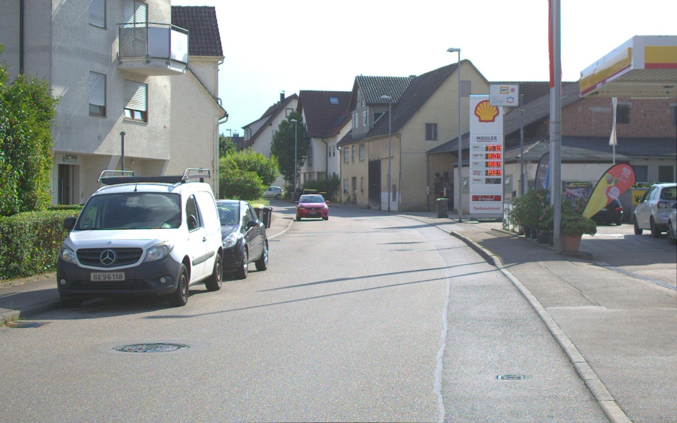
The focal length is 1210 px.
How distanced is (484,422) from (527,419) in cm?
32

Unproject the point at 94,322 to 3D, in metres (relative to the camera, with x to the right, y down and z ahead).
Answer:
(-3.02, 1.42, 15.07)

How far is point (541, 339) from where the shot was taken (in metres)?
12.9

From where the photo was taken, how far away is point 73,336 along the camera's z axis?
44.3 feet

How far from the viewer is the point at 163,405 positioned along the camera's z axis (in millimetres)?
8794

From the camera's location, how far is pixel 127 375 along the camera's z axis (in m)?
10.4

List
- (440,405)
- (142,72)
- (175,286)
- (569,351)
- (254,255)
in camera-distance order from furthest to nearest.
(142,72) > (254,255) > (175,286) > (569,351) > (440,405)

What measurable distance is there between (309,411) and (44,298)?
9811 millimetres

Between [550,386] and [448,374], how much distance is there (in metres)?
0.90

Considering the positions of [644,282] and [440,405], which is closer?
[440,405]

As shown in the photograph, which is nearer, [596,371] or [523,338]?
[596,371]

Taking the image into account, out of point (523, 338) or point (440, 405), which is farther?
point (523, 338)

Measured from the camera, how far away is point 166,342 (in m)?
12.8

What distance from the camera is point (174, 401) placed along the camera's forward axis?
9103 mm

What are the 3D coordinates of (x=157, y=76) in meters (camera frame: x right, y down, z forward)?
(-6.14, -4.47, 41.50)

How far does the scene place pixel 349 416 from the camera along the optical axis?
8414 mm

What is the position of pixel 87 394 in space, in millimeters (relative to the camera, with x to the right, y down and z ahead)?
(-1922, 1443, 9357)

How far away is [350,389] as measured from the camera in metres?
9.61

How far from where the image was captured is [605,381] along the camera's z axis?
385 inches

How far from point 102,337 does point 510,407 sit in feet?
19.5

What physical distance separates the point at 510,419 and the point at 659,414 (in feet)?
3.41

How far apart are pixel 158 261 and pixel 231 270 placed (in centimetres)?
344

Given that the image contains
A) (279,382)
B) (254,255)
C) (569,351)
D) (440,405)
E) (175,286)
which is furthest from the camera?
(254,255)
